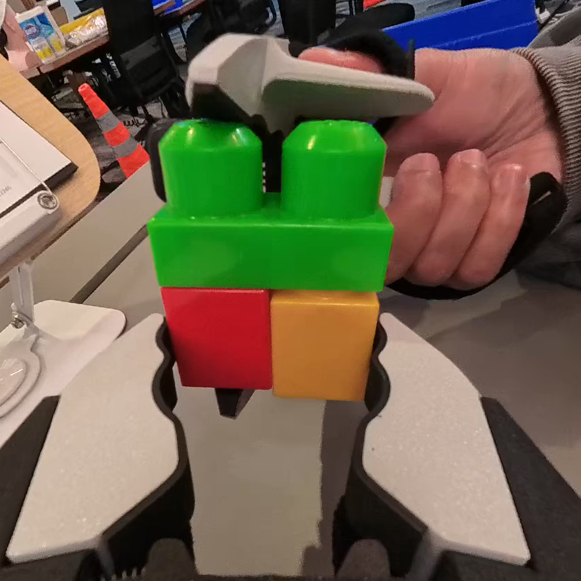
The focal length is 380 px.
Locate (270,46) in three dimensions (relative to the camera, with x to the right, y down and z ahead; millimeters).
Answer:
(-6, -60, 107)

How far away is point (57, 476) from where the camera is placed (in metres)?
0.064

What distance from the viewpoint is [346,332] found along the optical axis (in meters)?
0.114

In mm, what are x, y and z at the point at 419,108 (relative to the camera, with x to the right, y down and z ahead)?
(37, -51, 122)

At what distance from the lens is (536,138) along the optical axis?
0.598ft

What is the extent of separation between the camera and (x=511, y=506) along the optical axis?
0.062m

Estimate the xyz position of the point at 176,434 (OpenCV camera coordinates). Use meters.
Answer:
(-0.024, 0.030, 0.074)

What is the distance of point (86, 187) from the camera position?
1.002 feet

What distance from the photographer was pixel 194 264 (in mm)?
106

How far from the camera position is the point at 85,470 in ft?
0.214

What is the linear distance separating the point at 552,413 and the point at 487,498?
0.173 m

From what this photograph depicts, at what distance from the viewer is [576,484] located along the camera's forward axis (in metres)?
0.172

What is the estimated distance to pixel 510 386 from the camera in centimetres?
21.8
